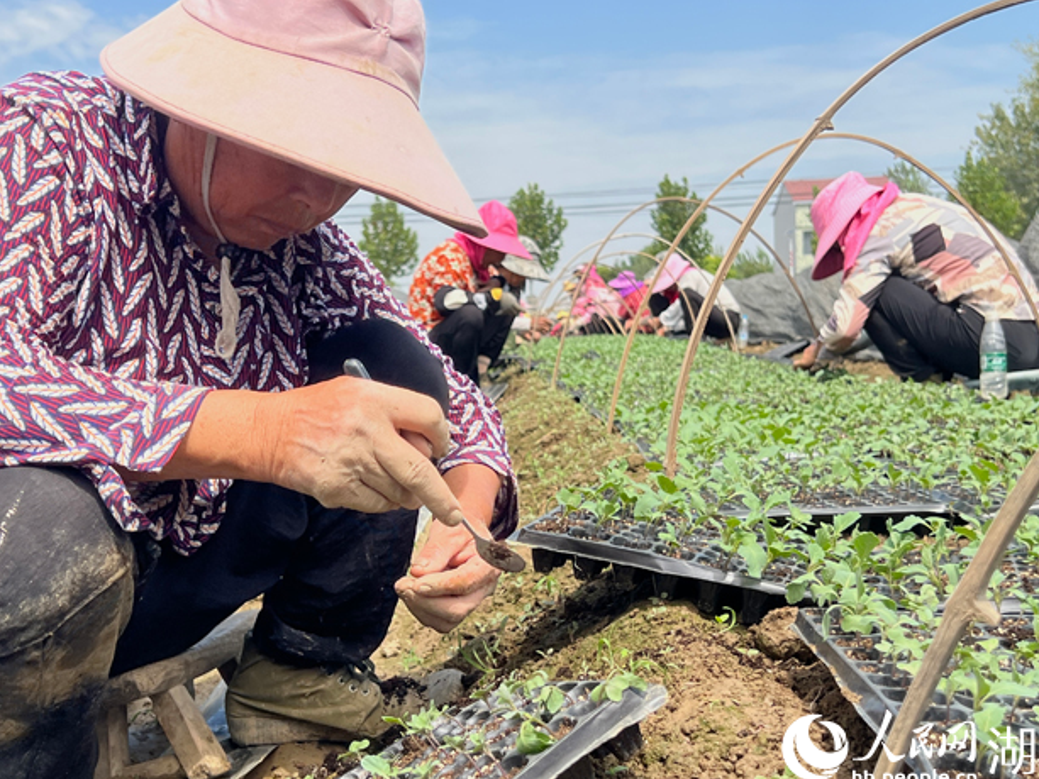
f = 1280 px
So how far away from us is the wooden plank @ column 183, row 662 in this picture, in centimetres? 134 cm
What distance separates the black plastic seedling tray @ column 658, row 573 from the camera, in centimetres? 141 cm
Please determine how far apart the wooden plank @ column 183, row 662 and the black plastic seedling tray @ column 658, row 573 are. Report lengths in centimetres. 52 cm
